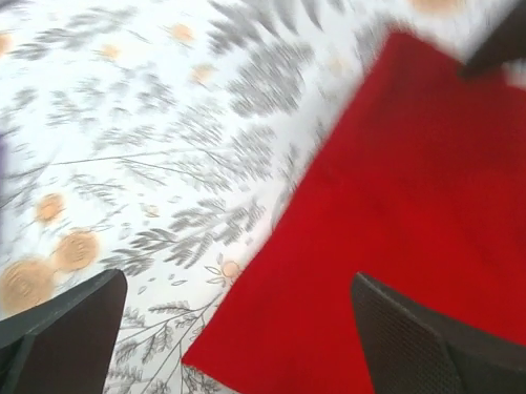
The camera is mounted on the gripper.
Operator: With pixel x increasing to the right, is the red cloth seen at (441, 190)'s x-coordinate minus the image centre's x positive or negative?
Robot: positive
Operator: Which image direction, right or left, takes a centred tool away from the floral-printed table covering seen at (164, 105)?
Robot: right
